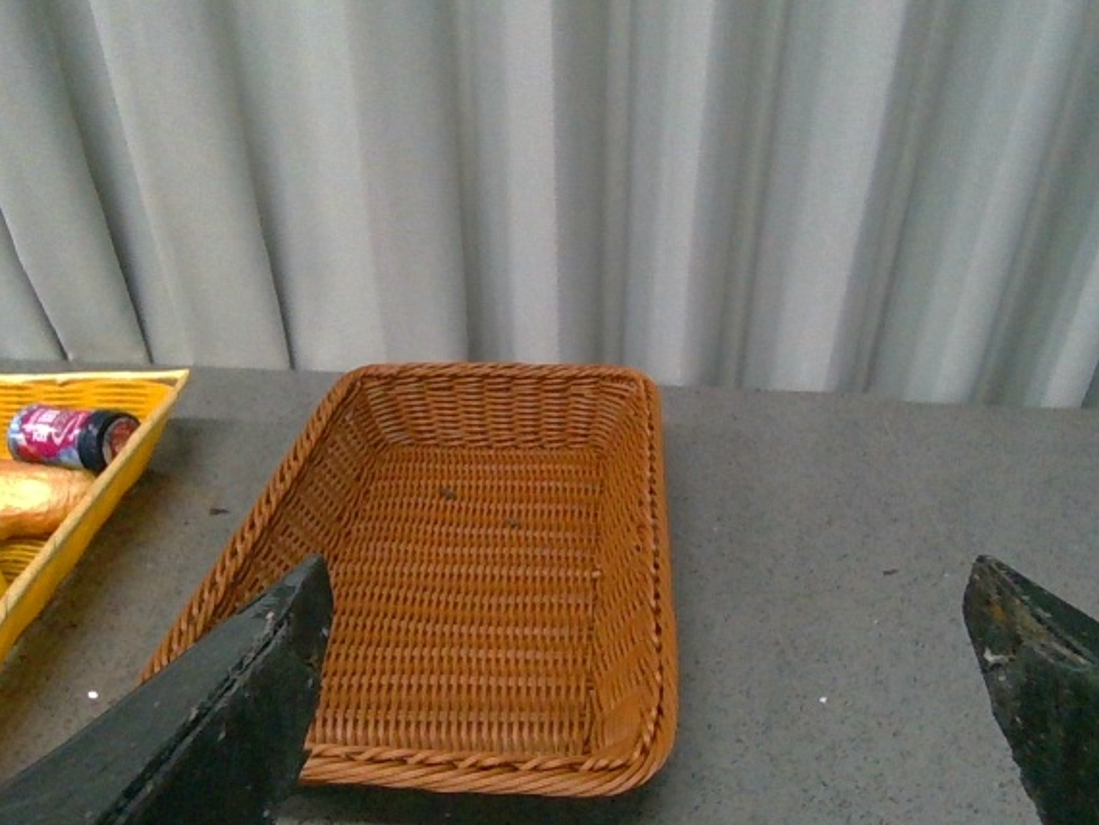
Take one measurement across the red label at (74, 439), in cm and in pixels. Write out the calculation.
Real size ≈ 8.7 cm
Edge pixels: (6, 435), (124, 442)
Size in pixels = √((124 - 6)² + (442 - 435)²) = 118 px
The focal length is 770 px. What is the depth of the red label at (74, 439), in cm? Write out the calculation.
Distance = focal length · real size / size in pixels = 770 · 8.7 / 118 = 56.8 cm
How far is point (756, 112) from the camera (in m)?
0.633
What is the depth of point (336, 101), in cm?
60.0
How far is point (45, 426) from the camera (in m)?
0.565
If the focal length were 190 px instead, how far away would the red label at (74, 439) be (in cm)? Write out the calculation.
Distance = focal length · real size / size in pixels = 190 · 8.7 / 118 = 14.0 cm
